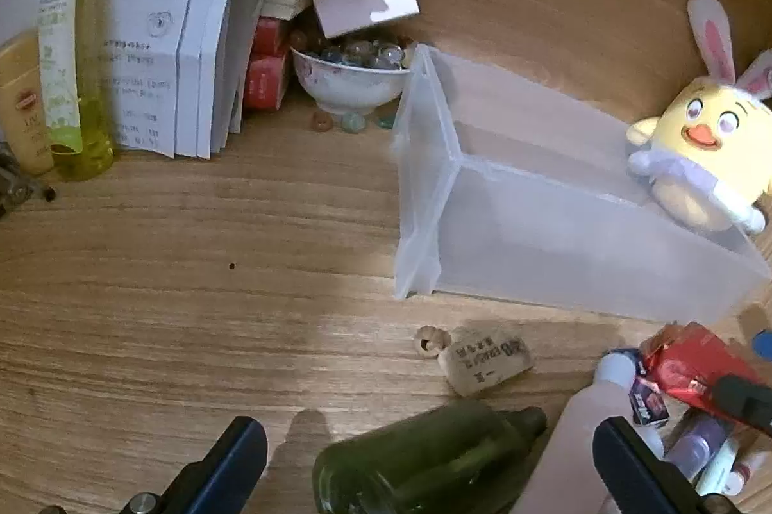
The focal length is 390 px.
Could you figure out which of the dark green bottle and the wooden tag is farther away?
the wooden tag

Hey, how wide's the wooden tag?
2.7 cm

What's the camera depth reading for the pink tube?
11.0 cm

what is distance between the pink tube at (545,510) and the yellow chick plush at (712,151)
37.7 cm

